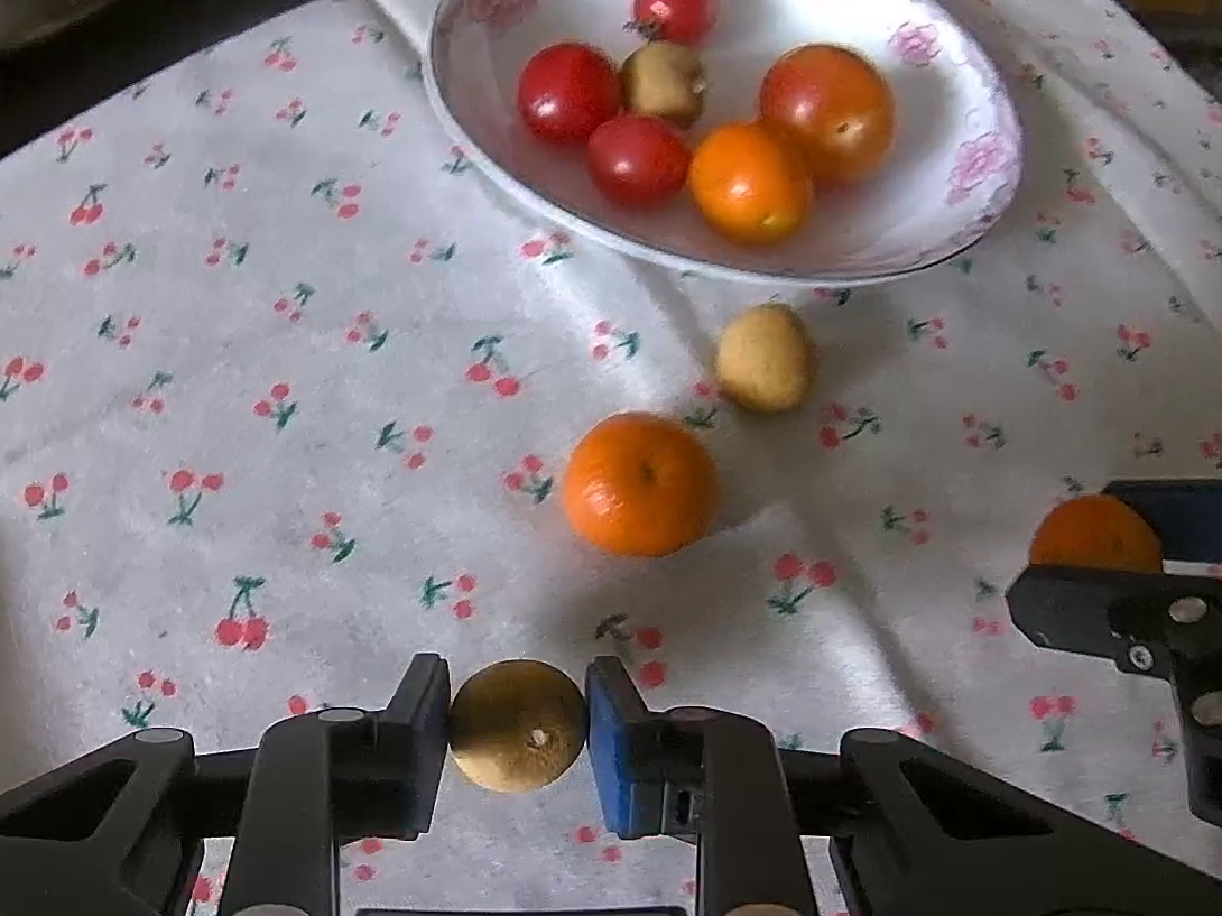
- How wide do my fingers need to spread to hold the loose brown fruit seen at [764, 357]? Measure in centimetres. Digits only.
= 2.4
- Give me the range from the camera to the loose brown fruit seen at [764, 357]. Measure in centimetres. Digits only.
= 18.6
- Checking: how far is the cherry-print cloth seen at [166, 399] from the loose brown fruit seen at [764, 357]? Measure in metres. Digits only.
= 0.149
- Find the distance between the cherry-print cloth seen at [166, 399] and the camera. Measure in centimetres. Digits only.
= 20.4
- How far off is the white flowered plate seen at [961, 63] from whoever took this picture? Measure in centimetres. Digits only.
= 22.1
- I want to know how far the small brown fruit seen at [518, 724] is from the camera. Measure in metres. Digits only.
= 0.135
